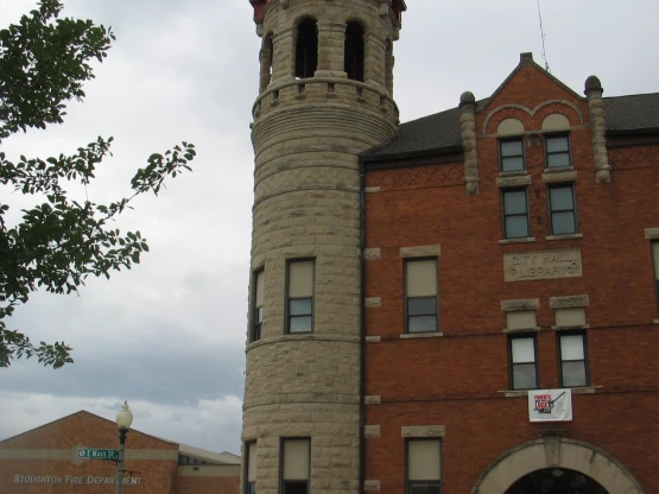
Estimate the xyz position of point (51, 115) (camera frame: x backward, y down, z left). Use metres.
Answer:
(-11.42, -1.70, 3.59)

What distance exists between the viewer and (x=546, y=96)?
26533mm

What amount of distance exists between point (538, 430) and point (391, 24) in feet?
49.9

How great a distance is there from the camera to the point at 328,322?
25632mm

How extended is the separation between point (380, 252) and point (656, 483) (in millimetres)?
9801

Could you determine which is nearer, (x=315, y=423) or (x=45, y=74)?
(x=45, y=74)

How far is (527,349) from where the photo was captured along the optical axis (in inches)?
966

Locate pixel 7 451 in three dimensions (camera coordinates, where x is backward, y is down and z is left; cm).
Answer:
(-5369, 1239, 1947)

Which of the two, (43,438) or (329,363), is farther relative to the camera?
(43,438)

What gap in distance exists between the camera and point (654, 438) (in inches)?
899

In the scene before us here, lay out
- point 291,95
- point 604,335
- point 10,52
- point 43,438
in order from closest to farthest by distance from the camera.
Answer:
point 10,52
point 604,335
point 291,95
point 43,438

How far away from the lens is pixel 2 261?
1034cm

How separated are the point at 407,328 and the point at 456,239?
9.77 feet

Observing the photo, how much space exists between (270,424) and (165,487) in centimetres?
2801

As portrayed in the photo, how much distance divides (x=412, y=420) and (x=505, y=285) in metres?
4.63

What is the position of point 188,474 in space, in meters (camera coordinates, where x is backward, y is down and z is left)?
(-51.61, 13.24, 8.23)

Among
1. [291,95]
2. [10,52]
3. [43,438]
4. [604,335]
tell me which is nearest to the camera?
[10,52]

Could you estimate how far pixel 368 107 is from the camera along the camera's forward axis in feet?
93.4

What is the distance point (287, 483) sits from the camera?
2468 centimetres

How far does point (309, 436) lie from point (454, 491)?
422cm

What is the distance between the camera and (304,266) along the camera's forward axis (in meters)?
26.6

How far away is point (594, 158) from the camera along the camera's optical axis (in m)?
25.4
